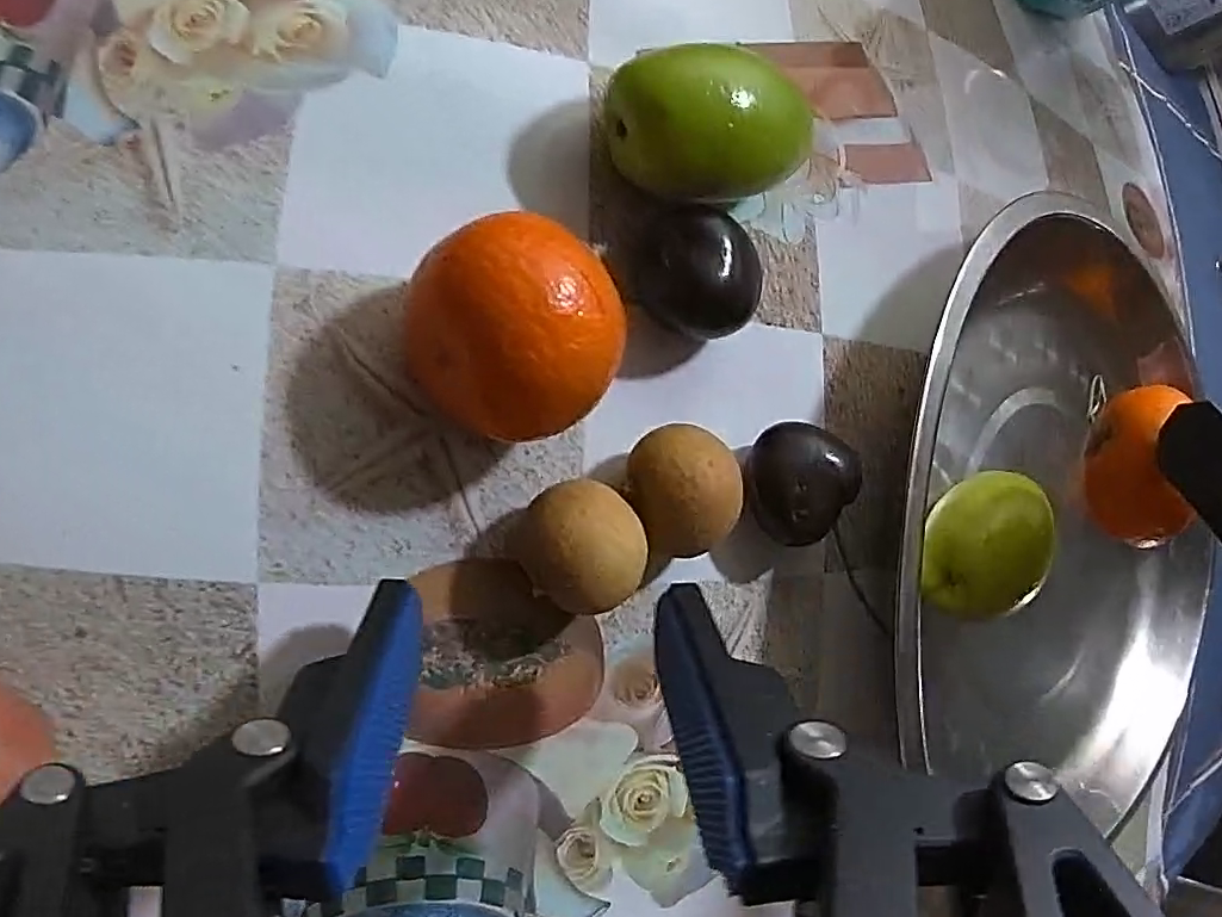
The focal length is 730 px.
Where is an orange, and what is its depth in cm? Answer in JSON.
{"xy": [515, 313], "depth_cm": 11.5}
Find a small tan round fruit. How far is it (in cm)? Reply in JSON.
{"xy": [681, 474], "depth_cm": 13.8}
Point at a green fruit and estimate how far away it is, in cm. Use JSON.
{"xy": [700, 124], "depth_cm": 13.8}
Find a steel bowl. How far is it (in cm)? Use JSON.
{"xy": [1058, 317], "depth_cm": 21.8}
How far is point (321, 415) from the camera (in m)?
0.138
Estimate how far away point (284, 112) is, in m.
0.140
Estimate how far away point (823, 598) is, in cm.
17.2
